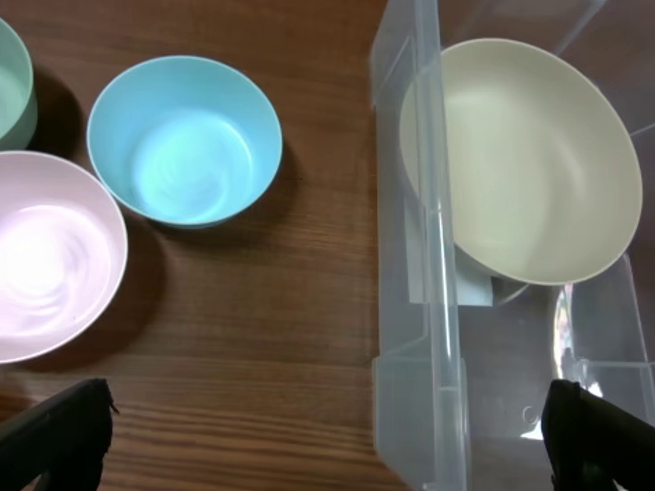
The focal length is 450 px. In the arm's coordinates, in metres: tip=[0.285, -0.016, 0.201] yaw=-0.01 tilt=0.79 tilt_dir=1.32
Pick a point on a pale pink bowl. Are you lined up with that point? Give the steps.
Pale pink bowl: at (6, 242)
Going straight down, the gripper lands at: (251, 390)
Offset right in the picture ≈ -0.160 m
Offset up in the picture ≈ 0.087 m
Picture right, in the arm's axes = (cos(yaw), sin(yaw)) = (cos(-0.01), sin(-0.01)) = (1.000, -0.010)
Picture up, in the arm's axes = (-sin(yaw), cos(yaw)) = (0.010, 1.000)
Move = offset right * picture right + offset up * picture up = -0.160 * (1.000, -0.010) + 0.087 * (0.010, 1.000) = (-0.159, 0.089) m
Target = tip + move = (0.285, -0.016) + (-0.159, 0.089) = (0.126, 0.073) m
Distance to move = sqrt((-0.159)^2 + 0.089^2) = 0.182 m
Lined up (within 0.02 m)? 0.182 >= 0.02, so no
